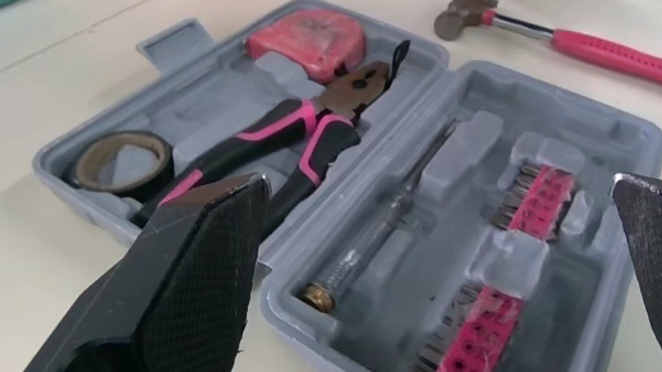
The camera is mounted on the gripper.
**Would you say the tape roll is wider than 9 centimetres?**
No.

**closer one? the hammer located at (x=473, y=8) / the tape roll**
The tape roll.

